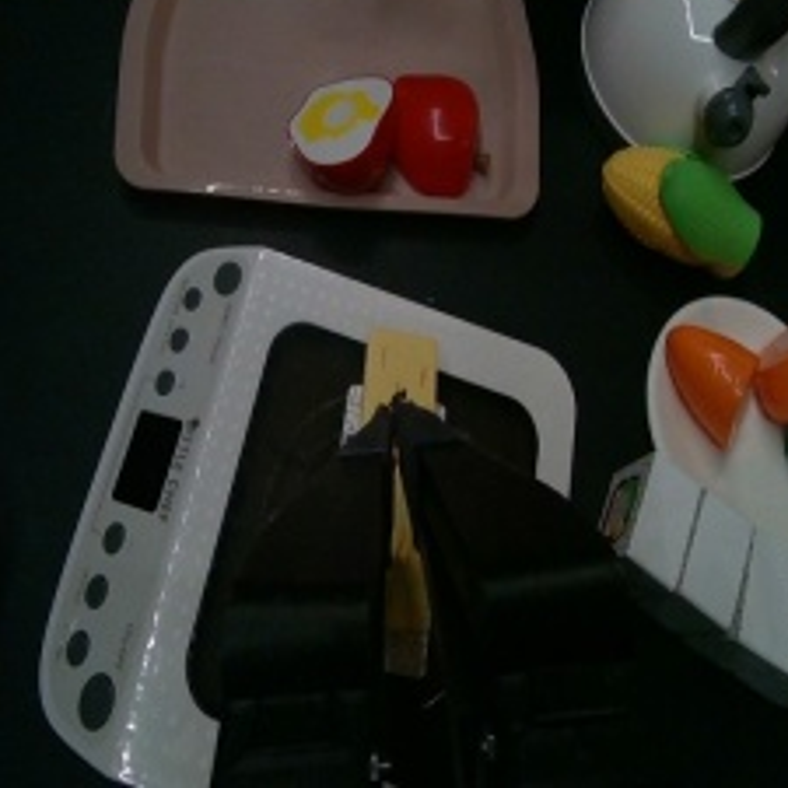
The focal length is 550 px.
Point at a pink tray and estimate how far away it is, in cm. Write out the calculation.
Position in the image: (232, 19)
Edge pixels: (122, 44), (537, 83)
Apparent size = √((537 - 122)² + (83 - 44)²) = 417 px
Actual size ≈ 23.0 cm
Depth = focal length · actual size / apparent size = 550 · 23.0 / 417 = 30.3 cm
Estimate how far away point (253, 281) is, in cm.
23.6
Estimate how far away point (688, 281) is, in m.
0.298
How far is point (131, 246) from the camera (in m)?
0.268
